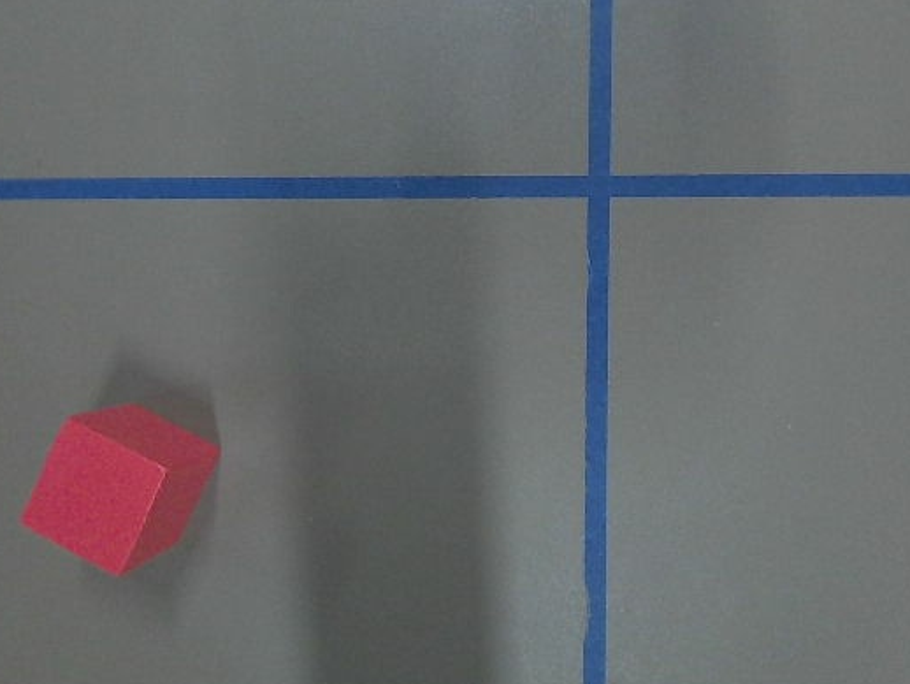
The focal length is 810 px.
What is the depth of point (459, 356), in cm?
37.6
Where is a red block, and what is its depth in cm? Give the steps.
Location: (125, 473)
Edge pixels: (82, 558), (154, 415)
Size in the image = sqrt((154 - 82)**2 + (558 - 415)**2) = 160 px
Actual size ~ 6.8 cm
Depth = focal length * actual size / size in the image = 810 * 6.8 / 160 = 34.4 cm
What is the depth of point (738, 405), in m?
0.37
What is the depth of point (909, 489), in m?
0.36
